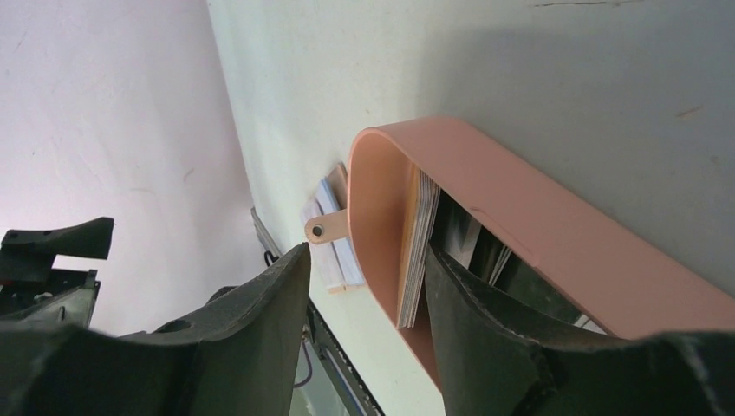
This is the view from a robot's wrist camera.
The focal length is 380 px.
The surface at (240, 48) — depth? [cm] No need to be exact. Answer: Around 53 centimeters.
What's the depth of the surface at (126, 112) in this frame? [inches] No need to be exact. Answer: The camera is 28 inches from the surface at (126, 112).
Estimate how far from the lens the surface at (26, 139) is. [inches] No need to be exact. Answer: Close to 26 inches.
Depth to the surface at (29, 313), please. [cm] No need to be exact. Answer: It's 37 centimeters away.
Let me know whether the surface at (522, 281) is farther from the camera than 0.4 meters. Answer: no
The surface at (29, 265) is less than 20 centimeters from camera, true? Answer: no
